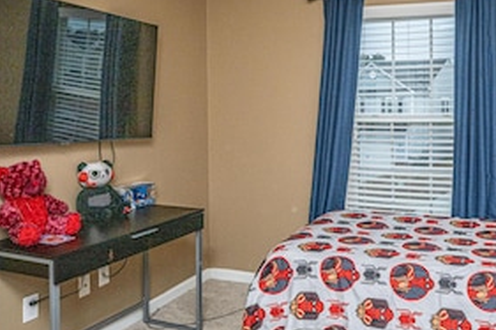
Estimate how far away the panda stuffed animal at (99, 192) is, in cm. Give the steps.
Edge pixels: (102, 159), (102, 225)
Actual span ≈ 35.1 cm
Span in pixels = 225 - 159 = 66 px
Focal length ≈ 530 px
Distance from the camera = focal length × actual span / span in pixels = 530 × 35.1 / 66 = 281.9 cm
